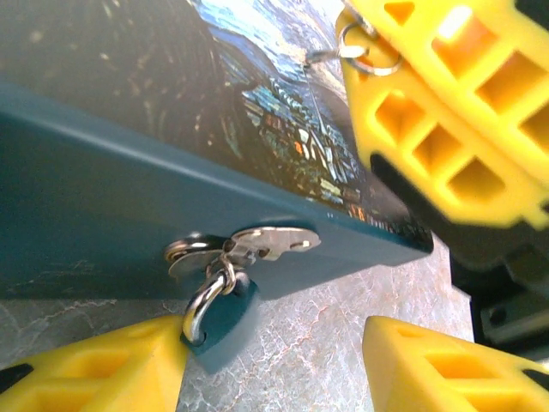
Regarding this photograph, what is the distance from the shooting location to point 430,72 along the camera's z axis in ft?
0.225

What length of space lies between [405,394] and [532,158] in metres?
0.052

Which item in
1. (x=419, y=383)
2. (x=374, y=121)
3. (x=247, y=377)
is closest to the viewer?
(x=419, y=383)

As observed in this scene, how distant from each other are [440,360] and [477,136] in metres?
0.048

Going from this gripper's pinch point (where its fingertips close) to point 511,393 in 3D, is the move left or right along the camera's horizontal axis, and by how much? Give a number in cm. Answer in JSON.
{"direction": "right", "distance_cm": 4.0}

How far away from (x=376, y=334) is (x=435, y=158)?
46 millimetres

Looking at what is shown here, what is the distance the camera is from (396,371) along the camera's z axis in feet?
0.235

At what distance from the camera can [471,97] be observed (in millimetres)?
66

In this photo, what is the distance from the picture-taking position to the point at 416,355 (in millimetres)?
68

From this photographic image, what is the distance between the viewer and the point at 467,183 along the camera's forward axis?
7.9cm

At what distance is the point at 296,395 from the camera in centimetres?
14.6

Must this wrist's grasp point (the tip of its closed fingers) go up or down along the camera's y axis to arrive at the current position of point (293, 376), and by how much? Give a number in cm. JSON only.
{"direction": "down", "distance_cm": 4.1}

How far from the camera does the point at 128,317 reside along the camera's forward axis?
104mm

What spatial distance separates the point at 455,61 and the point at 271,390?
13.0cm

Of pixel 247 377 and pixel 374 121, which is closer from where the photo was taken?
pixel 374 121

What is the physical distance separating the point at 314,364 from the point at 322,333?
0.061 feet

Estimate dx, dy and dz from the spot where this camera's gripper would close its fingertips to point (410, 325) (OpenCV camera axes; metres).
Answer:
(0.033, -0.005, -0.011)

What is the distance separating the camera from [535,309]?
9.3 centimetres

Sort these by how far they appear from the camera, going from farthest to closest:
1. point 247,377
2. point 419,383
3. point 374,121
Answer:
1. point 247,377
2. point 374,121
3. point 419,383

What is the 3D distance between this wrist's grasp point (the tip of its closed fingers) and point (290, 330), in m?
0.071

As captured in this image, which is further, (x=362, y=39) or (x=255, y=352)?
(x=255, y=352)

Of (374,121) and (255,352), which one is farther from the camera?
(255,352)

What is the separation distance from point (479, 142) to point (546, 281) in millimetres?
34

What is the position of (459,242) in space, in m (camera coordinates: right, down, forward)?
(0.046, 0.009, 0.081)

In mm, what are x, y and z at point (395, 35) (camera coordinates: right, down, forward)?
(26, -36, 70)

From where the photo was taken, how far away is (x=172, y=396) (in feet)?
0.277

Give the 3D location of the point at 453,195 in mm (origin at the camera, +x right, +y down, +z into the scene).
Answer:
(43, -3, 79)
